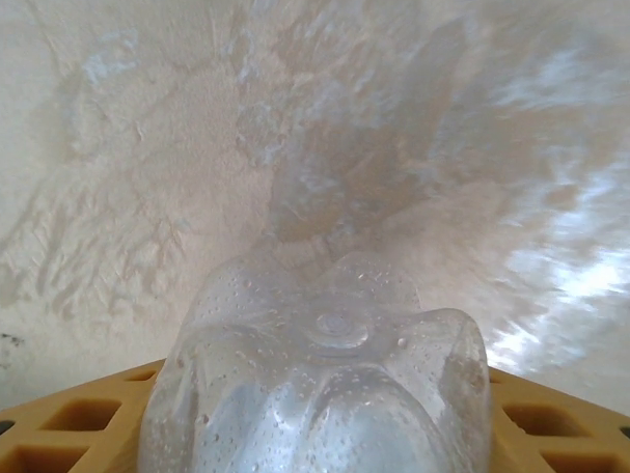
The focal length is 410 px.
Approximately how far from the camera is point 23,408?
0.069 metres

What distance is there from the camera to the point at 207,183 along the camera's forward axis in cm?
13.6

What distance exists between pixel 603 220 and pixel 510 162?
1.20 inches

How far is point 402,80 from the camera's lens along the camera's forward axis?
114 millimetres

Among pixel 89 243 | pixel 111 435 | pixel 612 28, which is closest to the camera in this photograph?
pixel 111 435

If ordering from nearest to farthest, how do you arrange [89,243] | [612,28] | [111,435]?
[111,435]
[612,28]
[89,243]

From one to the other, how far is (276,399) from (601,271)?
106mm

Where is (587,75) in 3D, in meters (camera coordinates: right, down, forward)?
(0.071, -0.042, 0.105)

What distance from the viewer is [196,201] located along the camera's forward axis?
0.454 feet

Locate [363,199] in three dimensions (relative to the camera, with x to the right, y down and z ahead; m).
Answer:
(0.015, -0.011, 0.126)

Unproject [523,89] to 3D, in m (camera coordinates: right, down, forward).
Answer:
(0.056, -0.039, 0.109)

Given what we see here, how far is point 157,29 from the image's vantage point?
0.125m

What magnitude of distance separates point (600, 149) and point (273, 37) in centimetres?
9.6

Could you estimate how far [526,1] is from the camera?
10.3 centimetres

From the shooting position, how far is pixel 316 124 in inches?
4.84

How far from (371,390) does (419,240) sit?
0.073 m

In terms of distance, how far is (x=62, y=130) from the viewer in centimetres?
14.1

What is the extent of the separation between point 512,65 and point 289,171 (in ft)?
0.226

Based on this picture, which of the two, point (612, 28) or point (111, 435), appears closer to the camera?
point (111, 435)

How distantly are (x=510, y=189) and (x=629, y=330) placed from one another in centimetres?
5.5

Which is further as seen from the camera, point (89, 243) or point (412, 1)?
point (89, 243)

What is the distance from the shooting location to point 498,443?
6.4cm

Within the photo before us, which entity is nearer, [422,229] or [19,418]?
[19,418]
